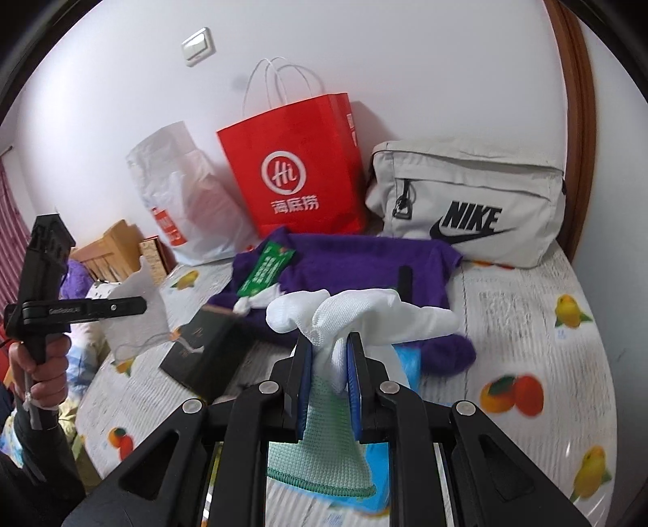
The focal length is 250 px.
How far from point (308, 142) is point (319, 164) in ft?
0.14

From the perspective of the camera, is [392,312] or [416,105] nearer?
[392,312]

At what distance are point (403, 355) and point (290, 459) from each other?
151 mm

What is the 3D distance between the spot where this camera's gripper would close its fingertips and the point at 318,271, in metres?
0.30

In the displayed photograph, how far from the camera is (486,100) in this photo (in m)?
0.32

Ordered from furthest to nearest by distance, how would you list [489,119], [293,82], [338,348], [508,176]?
[293,82] > [489,119] > [508,176] > [338,348]

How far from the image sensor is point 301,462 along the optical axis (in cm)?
8.9

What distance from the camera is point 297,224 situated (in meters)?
0.48

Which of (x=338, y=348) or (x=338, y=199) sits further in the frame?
(x=338, y=199)

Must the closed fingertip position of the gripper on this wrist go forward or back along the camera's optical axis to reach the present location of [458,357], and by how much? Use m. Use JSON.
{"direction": "forward", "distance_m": 0.108}

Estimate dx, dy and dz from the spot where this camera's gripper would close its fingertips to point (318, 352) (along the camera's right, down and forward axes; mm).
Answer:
(-6, -1, -16)

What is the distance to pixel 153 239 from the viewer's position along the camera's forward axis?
2.578ft

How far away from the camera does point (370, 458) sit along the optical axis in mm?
150

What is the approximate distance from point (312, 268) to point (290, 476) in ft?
1.20

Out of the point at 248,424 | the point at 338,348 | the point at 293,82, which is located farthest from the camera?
the point at 293,82

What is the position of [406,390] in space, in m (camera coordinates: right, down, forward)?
(0.026, 0.039, 0.075)

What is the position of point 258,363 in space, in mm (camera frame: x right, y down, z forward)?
(-95, 117, 313)

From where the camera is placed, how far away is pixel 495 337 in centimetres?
25.4

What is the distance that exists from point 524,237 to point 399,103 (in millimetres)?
329

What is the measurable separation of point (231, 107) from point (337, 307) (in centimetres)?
56.9

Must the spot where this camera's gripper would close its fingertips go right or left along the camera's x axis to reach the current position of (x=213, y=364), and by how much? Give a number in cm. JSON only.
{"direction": "left", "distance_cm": 14.3}

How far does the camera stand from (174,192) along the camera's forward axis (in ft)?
1.31

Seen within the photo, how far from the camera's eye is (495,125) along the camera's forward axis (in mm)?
343

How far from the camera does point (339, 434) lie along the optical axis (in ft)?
0.31

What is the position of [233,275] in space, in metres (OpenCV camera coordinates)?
(-0.166, -0.001, 0.409)

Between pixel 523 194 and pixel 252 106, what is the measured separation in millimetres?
550
